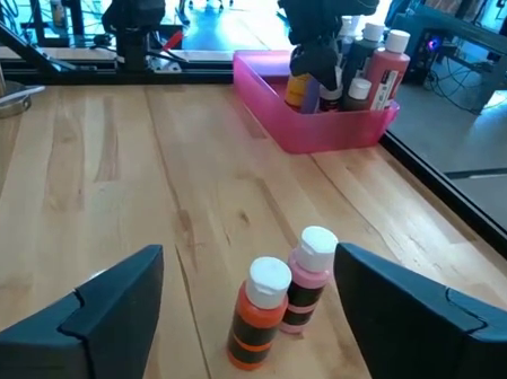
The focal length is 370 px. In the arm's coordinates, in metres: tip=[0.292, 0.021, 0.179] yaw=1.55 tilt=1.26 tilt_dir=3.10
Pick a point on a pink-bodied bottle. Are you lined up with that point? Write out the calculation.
Pink-bodied bottle: at (311, 258)
Where the gripper would land, going straight down: below the picture
Offset right in the picture ~ 0.057 m
Offset up in the picture ~ 0.101 m
Picture right, in the arm's axes = (cos(yaw), sin(yaw)) = (cos(1.55), sin(1.55)) = (0.021, 1.000)
Picture up, in the arm's axes = (-sin(yaw), cos(yaw)) = (-1.000, 0.021)
Move = offset right * picture right + offset up * picture up = 0.057 * (0.021, 1.000) + 0.101 * (-1.000, 0.021) = (-0.100, 0.059) m
New position = tip + move = (0.292, 0.021) + (-0.100, 0.059) = (0.192, 0.080) m
Distance to move = sqrt((-0.100)**2 + 0.059**2) = 0.116 m
Lined up (within 0.02 m)? 0.116 >= 0.02, so no
